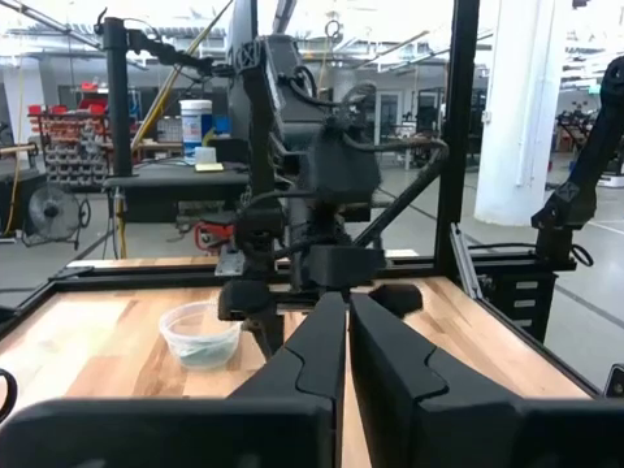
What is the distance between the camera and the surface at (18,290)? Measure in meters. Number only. 2.549
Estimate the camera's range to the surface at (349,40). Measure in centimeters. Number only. 445.2
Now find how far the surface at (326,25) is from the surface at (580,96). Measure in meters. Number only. 3.037
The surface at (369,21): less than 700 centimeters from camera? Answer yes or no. Yes.
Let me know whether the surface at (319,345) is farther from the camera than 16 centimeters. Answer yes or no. No.
